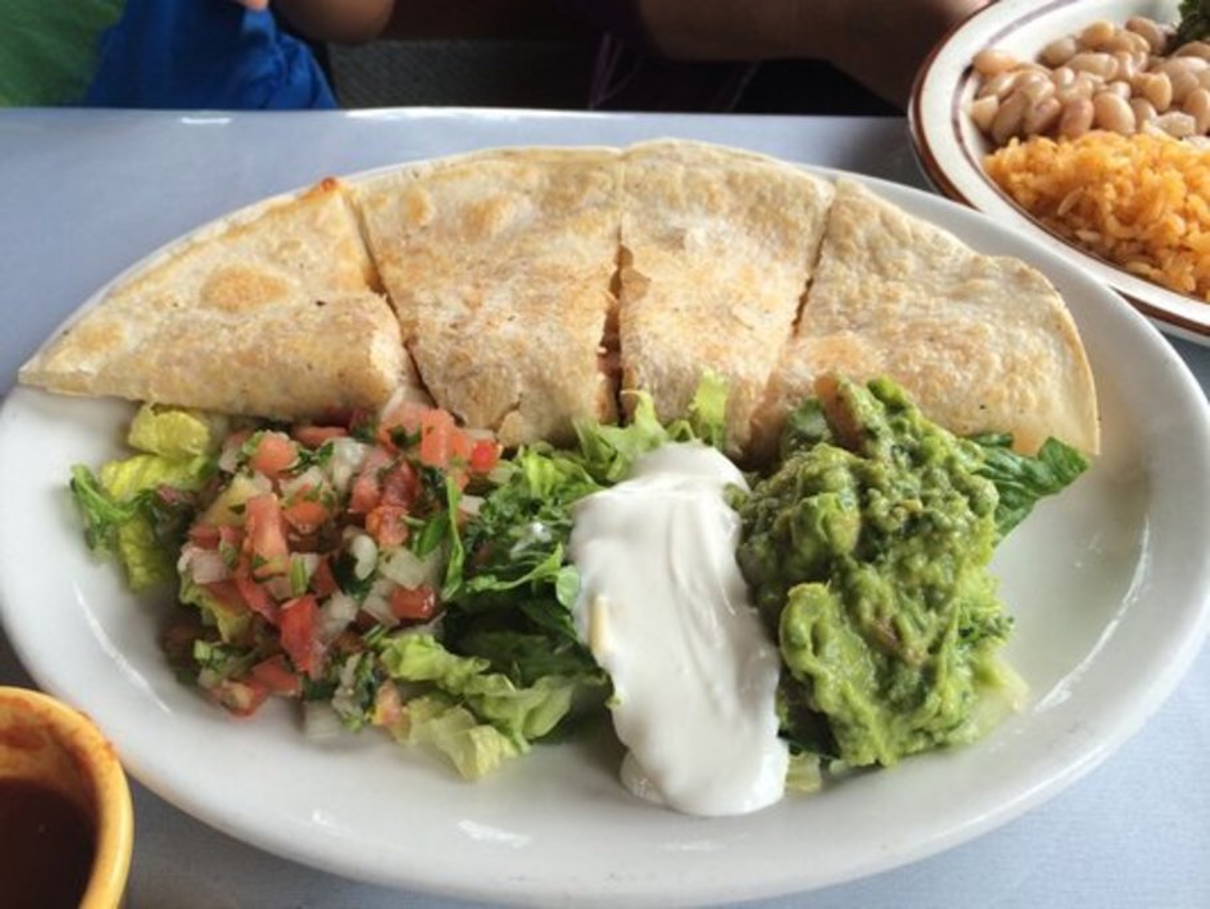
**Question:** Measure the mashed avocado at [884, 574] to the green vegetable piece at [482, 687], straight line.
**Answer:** 9.0 centimeters

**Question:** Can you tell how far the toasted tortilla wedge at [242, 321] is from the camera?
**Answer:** 53.4 centimeters

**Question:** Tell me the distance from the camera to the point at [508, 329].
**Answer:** 52.6 centimeters

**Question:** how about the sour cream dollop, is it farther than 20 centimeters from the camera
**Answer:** yes

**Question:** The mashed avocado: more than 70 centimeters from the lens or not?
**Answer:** no

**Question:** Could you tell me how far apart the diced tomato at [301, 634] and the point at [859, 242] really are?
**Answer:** 20.1 centimeters

